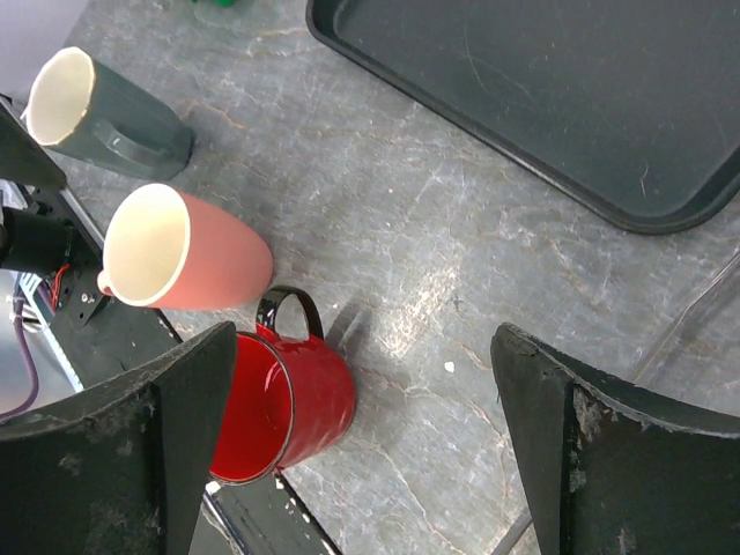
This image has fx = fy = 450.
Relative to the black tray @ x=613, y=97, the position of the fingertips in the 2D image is lower.
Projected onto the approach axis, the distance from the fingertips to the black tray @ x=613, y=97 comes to 18.7 cm.
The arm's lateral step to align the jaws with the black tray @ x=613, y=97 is 16.1 cm to the right.
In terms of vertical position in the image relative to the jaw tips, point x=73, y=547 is further down.
